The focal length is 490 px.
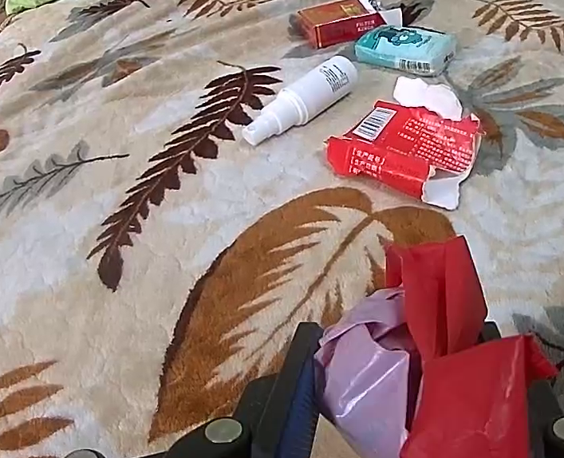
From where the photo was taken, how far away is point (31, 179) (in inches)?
13.39

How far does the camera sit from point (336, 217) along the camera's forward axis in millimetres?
270

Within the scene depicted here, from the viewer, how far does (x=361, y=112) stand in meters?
0.343

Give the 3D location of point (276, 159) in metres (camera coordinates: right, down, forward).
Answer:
(-0.004, -0.045, 0.316)

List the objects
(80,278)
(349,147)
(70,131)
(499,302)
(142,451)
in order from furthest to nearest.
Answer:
1. (70,131)
2. (349,147)
3. (80,278)
4. (499,302)
5. (142,451)

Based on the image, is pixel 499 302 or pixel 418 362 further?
pixel 499 302

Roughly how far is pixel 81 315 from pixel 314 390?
0.603ft

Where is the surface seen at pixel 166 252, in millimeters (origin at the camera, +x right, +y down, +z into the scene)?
(-65, 13, 267)

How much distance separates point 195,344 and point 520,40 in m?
0.384

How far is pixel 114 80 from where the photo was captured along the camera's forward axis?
0.426 metres

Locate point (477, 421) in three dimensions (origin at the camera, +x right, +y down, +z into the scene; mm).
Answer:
(28, 30, 66)

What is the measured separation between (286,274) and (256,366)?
5.3cm

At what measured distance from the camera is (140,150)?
0.343 metres

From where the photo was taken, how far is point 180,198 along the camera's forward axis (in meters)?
0.299

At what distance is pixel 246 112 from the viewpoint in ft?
1.177

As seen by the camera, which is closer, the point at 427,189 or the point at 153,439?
the point at 153,439

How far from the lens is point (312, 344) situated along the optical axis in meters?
0.106

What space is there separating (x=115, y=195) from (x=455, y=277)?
0.260m

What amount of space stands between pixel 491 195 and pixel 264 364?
0.162 meters

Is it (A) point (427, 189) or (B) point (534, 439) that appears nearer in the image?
(B) point (534, 439)

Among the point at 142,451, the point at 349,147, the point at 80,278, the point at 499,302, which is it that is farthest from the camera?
the point at 349,147

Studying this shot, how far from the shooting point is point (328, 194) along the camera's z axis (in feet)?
0.937
